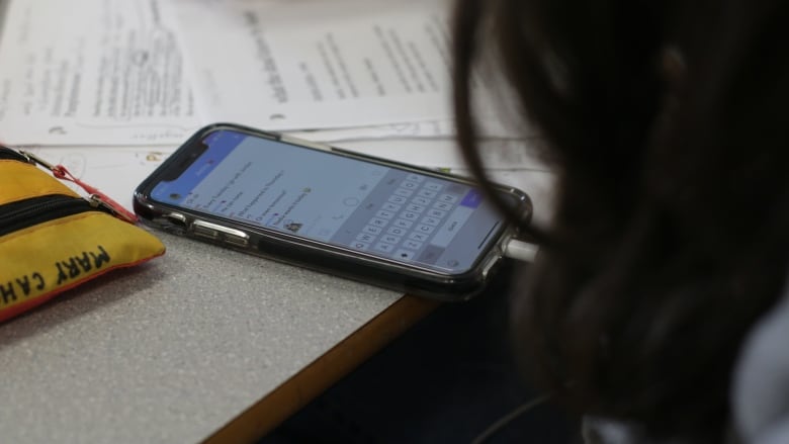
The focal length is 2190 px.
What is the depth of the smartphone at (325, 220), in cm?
84.4
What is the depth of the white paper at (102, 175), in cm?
89.5
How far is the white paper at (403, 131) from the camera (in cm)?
91.4
